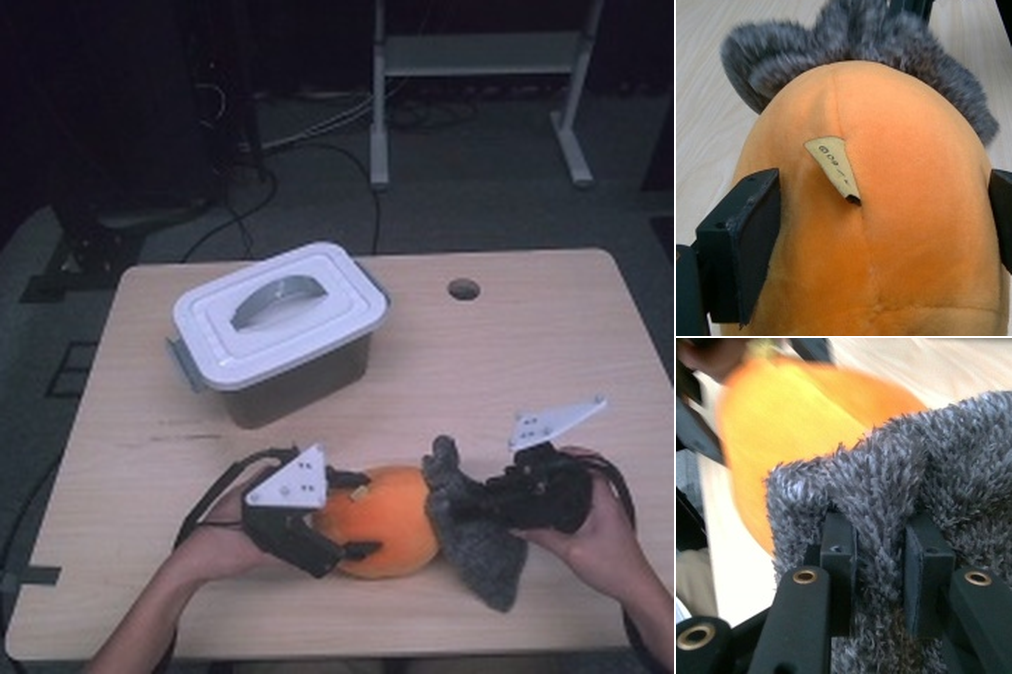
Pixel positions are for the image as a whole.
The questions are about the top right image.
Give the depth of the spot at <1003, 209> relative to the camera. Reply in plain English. The depth is 8.6 cm.
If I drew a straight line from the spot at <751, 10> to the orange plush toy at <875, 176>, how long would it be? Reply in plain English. Somewhere around 42.4 cm.
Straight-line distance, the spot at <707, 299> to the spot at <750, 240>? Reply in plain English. It's about 1.4 cm.
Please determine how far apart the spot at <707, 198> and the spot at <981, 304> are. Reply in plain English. Straight line: 19.5 cm.
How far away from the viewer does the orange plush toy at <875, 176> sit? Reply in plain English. The depth is 8.0 cm.
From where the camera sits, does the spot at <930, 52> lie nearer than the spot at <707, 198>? yes
